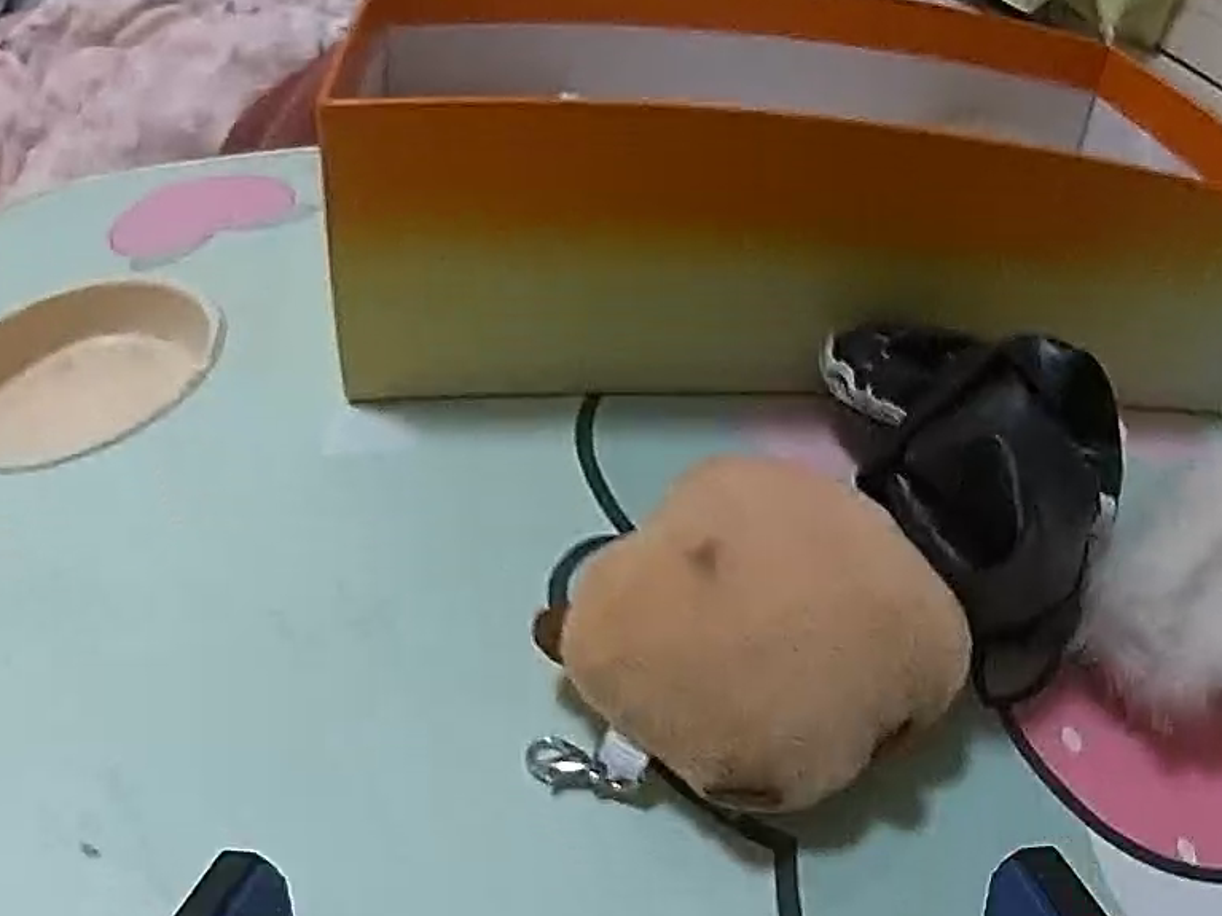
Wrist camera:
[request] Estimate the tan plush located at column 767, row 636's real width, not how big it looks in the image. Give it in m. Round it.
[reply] Approx. 0.05 meters
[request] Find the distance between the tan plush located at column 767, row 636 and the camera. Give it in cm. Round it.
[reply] Approx. 13 centimeters
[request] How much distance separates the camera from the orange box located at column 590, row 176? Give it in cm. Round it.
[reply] Approx. 16 centimeters
